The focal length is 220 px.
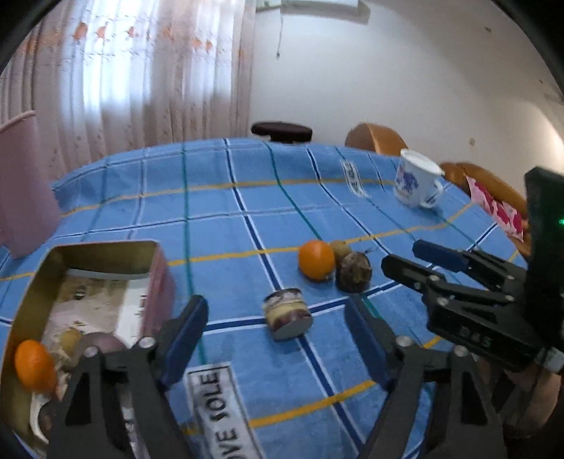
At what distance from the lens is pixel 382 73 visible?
1610 millimetres

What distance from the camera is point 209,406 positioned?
0.107 meters

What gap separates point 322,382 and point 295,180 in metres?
0.320

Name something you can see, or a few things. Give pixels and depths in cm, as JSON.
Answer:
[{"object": "open pink tin", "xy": [105, 279], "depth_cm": 17.0}]

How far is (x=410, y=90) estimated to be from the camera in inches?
64.02

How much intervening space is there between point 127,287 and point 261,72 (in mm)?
2616

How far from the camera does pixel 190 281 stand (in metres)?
0.189

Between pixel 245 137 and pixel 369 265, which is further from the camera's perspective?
pixel 245 137

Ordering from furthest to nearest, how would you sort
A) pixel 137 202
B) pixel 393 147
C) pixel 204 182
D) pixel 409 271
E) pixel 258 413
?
pixel 393 147, pixel 204 182, pixel 137 202, pixel 409 271, pixel 258 413

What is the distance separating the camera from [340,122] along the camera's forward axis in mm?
2097

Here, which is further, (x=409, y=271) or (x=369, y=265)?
(x=369, y=265)

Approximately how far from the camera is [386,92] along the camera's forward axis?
1.741m

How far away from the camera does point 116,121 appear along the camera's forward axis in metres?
0.768

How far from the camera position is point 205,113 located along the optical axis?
150.3cm

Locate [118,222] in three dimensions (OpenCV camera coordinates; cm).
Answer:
(-22.5, -2.6, 24.8)

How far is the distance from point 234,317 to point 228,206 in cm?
17.6

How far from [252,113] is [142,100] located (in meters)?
1.600

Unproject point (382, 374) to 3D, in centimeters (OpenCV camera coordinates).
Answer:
(3.8, 4.8, 5.9)
